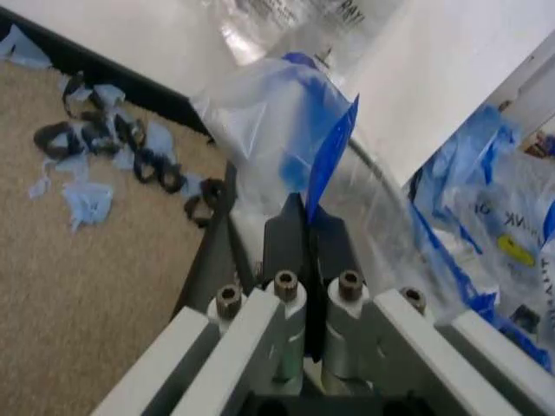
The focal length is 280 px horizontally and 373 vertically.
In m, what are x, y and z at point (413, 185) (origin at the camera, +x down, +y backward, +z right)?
(-0.066, -0.981, 0.485)

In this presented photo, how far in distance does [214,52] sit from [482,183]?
0.931 meters

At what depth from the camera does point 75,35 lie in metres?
0.435

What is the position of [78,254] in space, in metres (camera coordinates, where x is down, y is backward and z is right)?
(0.043, -0.366, -0.260)

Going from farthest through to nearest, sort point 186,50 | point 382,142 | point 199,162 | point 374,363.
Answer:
1. point 382,142
2. point 199,162
3. point 186,50
4. point 374,363

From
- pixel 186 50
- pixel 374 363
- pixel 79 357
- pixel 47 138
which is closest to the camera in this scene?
pixel 374 363

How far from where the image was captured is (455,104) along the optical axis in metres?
0.651

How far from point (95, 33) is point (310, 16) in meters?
0.337

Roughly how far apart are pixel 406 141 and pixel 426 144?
64mm

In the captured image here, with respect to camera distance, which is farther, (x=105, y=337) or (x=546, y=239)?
(x=546, y=239)

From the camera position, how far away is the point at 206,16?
1.460ft

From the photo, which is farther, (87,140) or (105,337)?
(87,140)

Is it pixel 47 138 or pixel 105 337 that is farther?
pixel 47 138

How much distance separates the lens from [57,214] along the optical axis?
372 mm

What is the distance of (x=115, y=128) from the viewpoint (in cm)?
46.2

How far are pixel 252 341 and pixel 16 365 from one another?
36.7 centimetres

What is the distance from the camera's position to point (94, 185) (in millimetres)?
408

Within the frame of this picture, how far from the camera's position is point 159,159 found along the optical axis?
48.5 cm

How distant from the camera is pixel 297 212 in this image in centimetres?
12.0

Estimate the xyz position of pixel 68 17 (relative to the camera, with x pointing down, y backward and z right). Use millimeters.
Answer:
(-219, -419, -312)

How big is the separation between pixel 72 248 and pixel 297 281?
393mm

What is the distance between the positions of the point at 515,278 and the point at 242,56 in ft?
2.592

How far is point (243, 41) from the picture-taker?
40.8 cm
